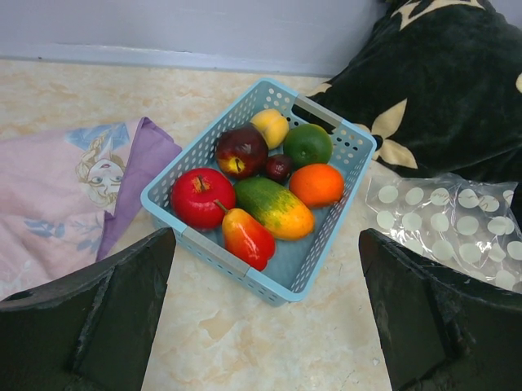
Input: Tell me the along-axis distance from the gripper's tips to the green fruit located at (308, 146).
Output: About 28.5 cm.
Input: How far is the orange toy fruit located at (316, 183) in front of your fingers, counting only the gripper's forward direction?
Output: I'd say 20.9 cm.
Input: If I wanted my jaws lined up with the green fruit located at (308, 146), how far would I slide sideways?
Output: I'd say 6.1 cm right.
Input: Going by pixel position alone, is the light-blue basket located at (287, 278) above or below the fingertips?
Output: The light-blue basket located at (287, 278) appears below the fingertips in the image.
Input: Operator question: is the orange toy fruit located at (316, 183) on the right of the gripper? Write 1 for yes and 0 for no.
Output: 1
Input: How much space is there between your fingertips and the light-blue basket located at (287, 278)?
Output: Estimated at 28.5 cm.
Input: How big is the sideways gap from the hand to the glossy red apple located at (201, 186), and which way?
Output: Close to 7.9 cm left.
